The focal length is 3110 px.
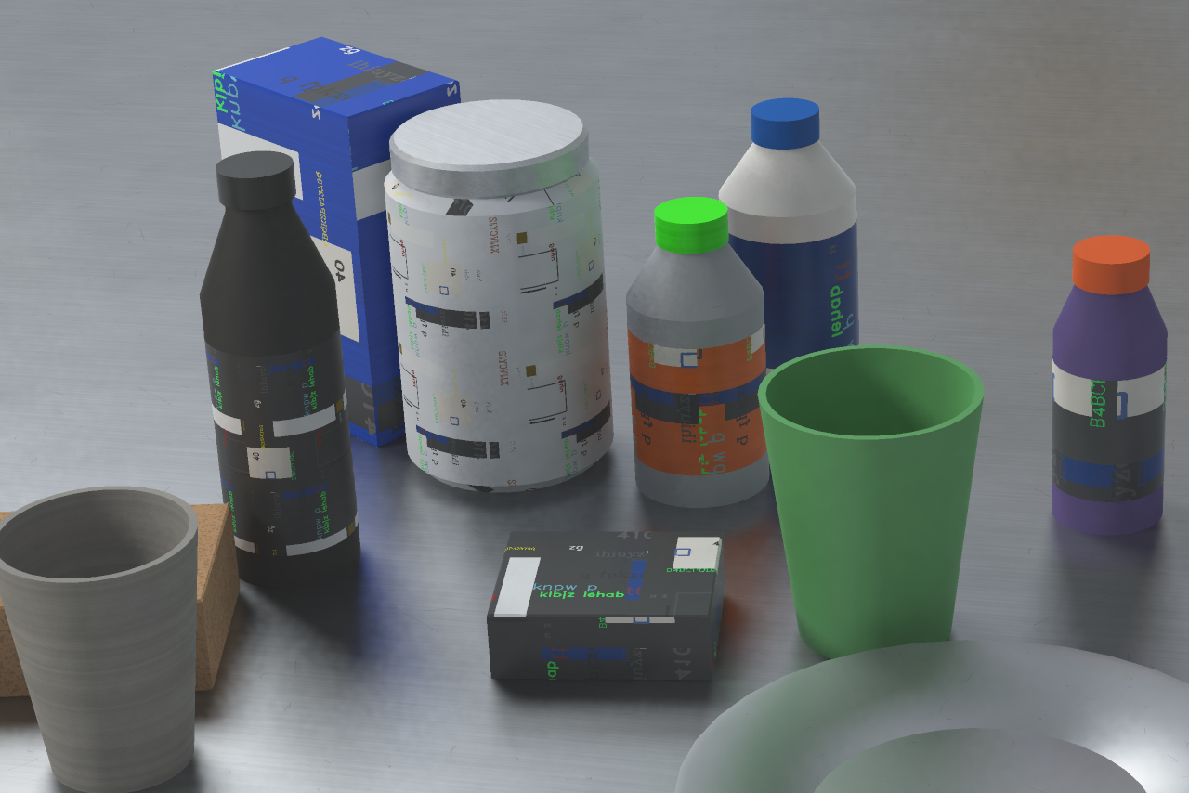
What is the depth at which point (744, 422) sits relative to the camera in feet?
4.21

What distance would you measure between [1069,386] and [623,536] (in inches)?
7.38

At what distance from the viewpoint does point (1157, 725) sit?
109.7 cm

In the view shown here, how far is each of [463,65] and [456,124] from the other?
540 millimetres

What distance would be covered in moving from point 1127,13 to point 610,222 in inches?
16.88

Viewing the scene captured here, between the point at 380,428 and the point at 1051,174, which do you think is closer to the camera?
the point at 380,428

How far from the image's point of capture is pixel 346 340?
135.3 centimetres

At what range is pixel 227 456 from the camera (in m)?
1.23

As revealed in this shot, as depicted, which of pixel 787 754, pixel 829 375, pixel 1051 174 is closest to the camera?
pixel 787 754

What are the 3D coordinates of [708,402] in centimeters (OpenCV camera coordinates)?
(4.7, 0.2, 127.4)

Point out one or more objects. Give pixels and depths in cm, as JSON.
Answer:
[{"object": "bottle", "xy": [697, 363], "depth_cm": 126.6}, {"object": "jar", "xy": [500, 294], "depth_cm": 127.2}]

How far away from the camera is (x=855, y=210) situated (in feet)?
4.50

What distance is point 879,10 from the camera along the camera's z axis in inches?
74.21

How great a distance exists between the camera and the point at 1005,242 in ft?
5.05

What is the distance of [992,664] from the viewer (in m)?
1.14

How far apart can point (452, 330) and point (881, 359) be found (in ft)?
0.64

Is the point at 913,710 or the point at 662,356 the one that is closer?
the point at 913,710

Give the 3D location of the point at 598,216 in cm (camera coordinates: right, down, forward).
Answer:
(0.2, -7.5, 129.6)
